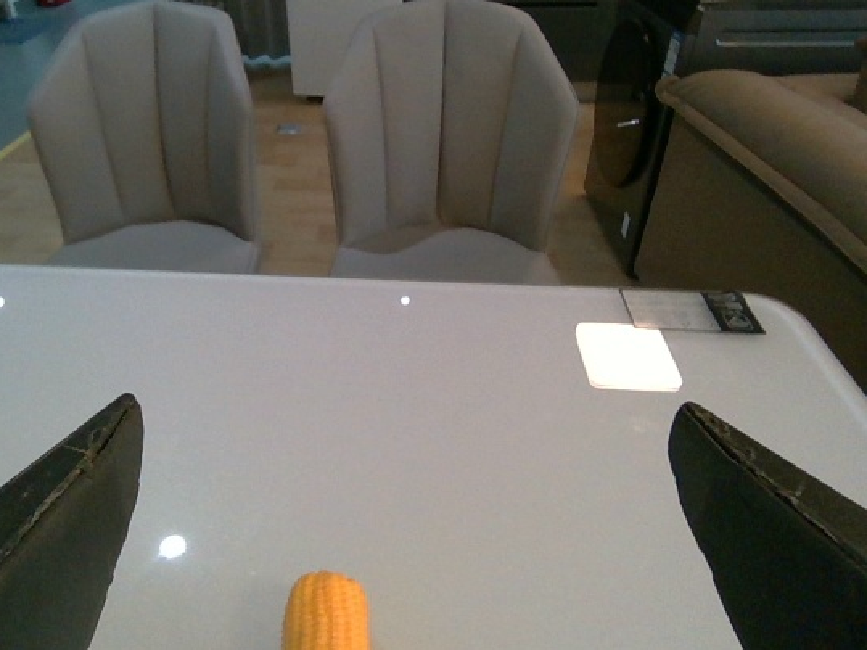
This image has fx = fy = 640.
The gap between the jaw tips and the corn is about 305 mm.
